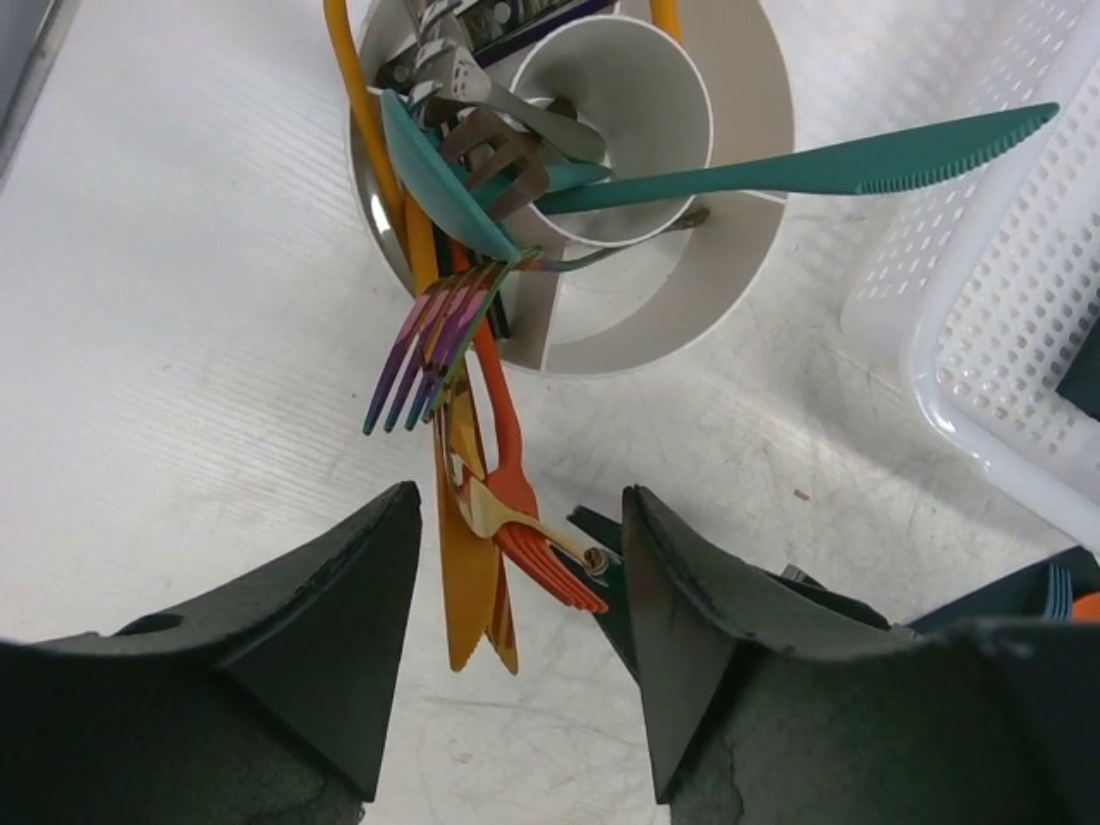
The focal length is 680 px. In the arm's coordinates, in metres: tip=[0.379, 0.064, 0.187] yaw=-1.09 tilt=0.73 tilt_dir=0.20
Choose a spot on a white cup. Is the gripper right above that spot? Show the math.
White cup: pixel (631, 81)
Going straight down, the gripper lands at: (500, 461)
Offset right in the image ≈ 0.051 m
Offset up in the image ≈ 0.110 m
Image right, in the arm's axes = (cos(yaw), sin(yaw)) = (cos(-1.09), sin(-1.09)) = (0.462, -0.887)
Image up, in the arm's axes = (-sin(yaw), cos(yaw)) = (0.887, 0.462)
Move = offset right × image right + offset up × image up = 0.051 × (0.462, -0.887) + 0.110 × (0.887, 0.462) = (0.121, 0.006) m
New position = tip + move = (0.379, 0.064) + (0.121, 0.006) = (0.500, 0.070) m
Length of the move = √(0.121² + 0.006²) = 0.121 m
Lined up (within 0.02 m)? 0.121 ≥ 0.02, so no
